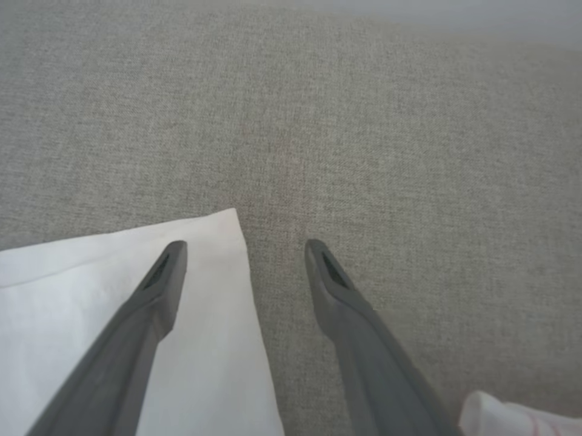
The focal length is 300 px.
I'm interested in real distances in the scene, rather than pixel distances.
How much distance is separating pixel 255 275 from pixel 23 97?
0.427 feet

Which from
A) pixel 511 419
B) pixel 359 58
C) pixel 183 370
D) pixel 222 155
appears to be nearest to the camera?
pixel 511 419

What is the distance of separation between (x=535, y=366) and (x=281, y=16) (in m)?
0.191

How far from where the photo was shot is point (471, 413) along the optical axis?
0.262 ft

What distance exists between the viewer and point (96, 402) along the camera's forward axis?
0.169 feet

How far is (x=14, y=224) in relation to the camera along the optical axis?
0.100m

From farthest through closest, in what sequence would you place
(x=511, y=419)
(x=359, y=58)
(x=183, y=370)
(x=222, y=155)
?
(x=359, y=58), (x=222, y=155), (x=183, y=370), (x=511, y=419)

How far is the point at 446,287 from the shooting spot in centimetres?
12.0

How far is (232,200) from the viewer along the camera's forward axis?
0.116m

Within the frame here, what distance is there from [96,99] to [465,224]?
16.7 centimetres

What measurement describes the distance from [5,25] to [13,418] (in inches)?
7.13

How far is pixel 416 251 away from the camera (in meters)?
0.123

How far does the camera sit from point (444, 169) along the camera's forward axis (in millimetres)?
136

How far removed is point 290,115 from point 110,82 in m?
0.083

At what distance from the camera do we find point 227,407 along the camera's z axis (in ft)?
0.321

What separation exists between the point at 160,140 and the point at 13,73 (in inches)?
3.22

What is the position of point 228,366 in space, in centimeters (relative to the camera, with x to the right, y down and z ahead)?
(-2.1, 5.1, 10.0)

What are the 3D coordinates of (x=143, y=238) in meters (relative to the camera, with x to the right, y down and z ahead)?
(-0.055, 0.008, 0.105)

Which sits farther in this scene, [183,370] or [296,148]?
[296,148]

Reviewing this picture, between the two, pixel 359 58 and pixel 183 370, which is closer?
pixel 183 370

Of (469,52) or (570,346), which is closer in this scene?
(570,346)

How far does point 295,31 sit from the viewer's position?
0.496 ft

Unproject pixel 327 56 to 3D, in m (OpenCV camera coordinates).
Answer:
(0.018, -0.080, 0.147)
